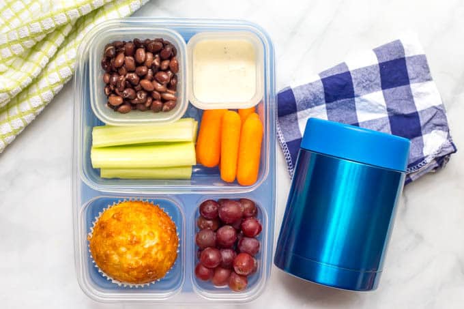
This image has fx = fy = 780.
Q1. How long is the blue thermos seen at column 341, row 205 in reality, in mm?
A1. It measures roughly 124 mm.

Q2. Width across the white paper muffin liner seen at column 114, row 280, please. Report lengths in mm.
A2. Something like 74 mm.

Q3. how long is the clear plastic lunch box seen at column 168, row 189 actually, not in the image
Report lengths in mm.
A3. 238 mm.

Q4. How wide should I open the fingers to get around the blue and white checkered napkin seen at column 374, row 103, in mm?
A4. 139 mm wide.

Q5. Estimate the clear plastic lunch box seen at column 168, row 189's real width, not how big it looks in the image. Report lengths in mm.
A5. I'd put it at 170 mm.

